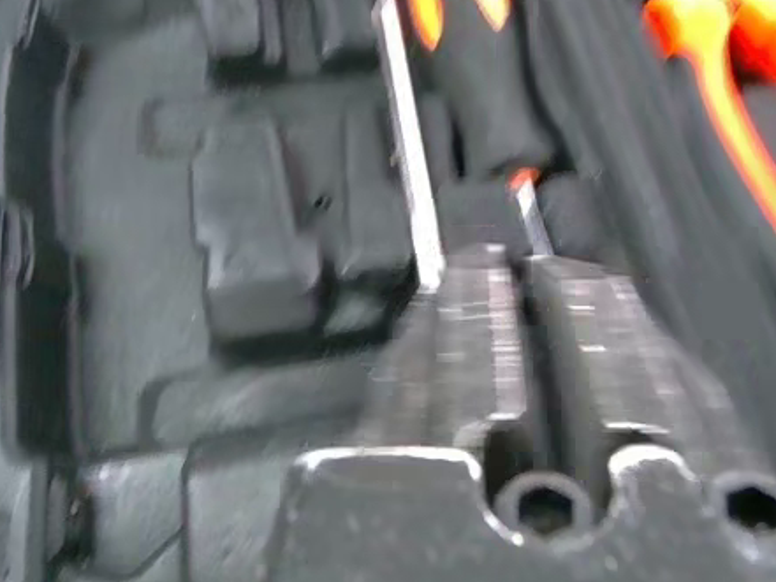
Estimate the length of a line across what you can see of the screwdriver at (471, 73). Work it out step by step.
Real span ≈ 2.2 cm
Edge pixels: (437, 85), (524, 56)
Span in the image = √((524 - 437)² + (85 - 56)²) = 92 px
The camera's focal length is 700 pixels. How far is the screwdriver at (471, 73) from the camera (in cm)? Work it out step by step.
Depth = focal length × real span / span in the image = 700 × 2.2 / 92 = 16.7 cm
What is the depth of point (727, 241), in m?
0.141
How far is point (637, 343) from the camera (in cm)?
7.4
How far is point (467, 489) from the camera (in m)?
0.058
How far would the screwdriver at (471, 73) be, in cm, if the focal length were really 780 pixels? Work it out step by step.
Depth = focal length × real span / span in the image = 780 × 2.2 / 92 = 18.7 cm
